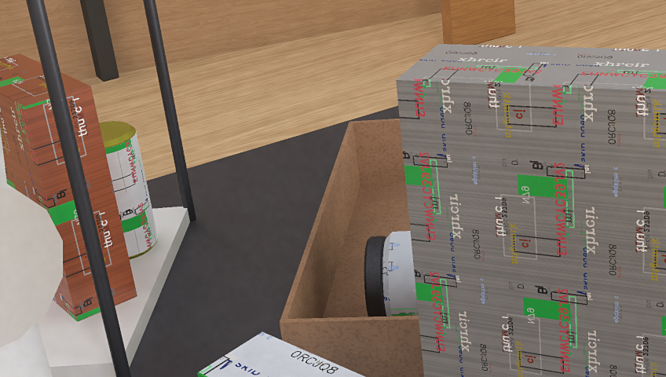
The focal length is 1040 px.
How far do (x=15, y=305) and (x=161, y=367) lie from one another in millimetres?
254

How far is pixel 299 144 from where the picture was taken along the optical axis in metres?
1.267

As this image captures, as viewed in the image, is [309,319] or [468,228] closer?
[468,228]

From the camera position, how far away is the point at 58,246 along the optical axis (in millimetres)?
618

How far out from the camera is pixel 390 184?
111.8 cm

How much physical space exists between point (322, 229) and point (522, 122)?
0.419 m

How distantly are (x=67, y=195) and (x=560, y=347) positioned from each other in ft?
1.544

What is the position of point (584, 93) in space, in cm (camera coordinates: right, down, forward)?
(11.6, -4.4, 47.8)

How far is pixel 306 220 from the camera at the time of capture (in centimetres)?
106.8

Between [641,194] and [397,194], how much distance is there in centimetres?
61.2

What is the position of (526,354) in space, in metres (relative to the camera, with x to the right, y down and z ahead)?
(0.103, 0.089, 0.554)

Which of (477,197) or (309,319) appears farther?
(309,319)

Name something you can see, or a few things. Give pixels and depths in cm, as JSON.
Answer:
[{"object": "box", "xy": [50, 181], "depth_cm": 84.7}]

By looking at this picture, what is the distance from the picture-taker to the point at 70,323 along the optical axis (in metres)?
0.896

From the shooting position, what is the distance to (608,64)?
0.502m

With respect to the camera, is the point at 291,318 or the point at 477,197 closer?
the point at 477,197

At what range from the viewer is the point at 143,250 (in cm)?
99.7

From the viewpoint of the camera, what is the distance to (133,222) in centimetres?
98.1
